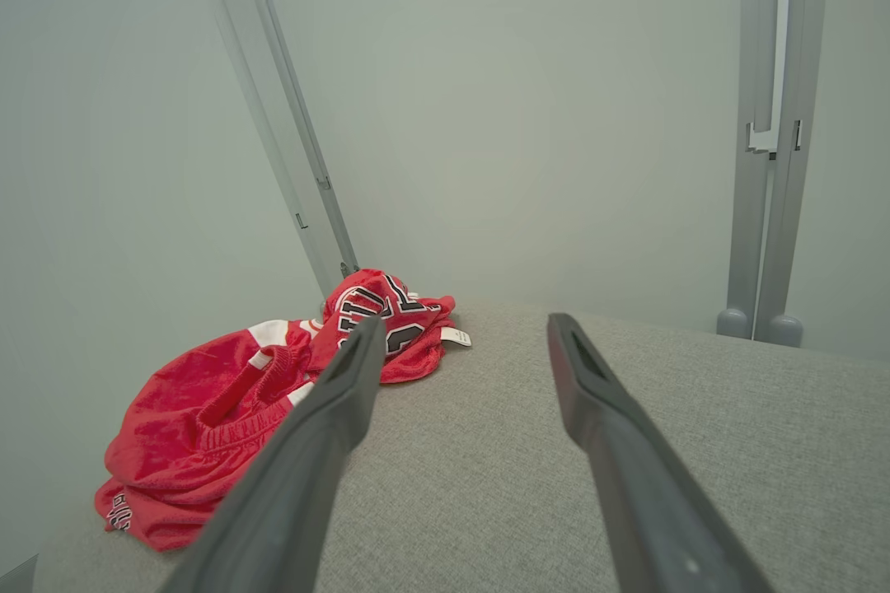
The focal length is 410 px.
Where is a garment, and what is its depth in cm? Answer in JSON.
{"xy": [211, 406], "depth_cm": 35.6}
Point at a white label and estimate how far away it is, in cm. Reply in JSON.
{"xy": [456, 336], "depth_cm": 41.9}
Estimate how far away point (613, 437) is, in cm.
7.5
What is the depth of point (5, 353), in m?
0.605
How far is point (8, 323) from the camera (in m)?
0.602
